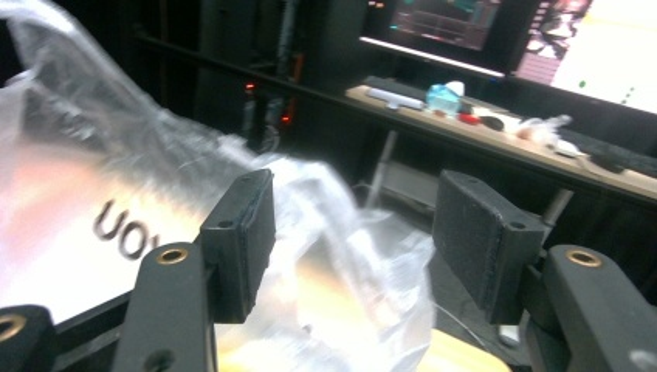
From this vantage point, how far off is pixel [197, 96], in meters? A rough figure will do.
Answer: 1.40
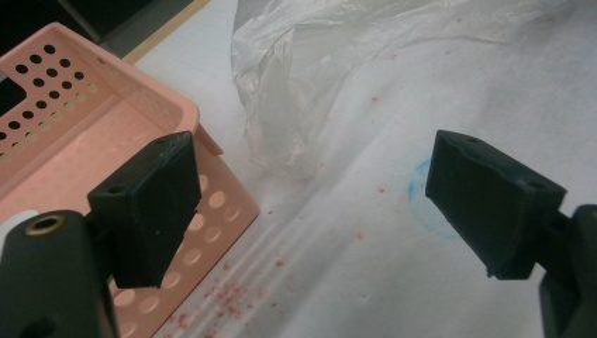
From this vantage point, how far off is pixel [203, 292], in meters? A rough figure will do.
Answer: 0.17
